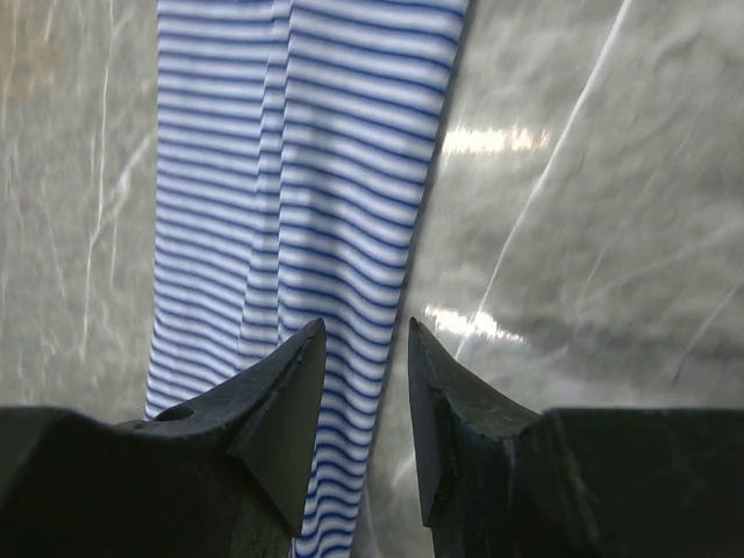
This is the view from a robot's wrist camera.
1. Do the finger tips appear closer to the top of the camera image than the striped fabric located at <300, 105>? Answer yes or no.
no
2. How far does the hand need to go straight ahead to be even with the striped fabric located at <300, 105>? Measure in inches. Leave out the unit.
5.1
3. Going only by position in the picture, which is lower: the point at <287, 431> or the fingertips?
the point at <287, 431>
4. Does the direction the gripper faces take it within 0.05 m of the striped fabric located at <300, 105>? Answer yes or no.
yes
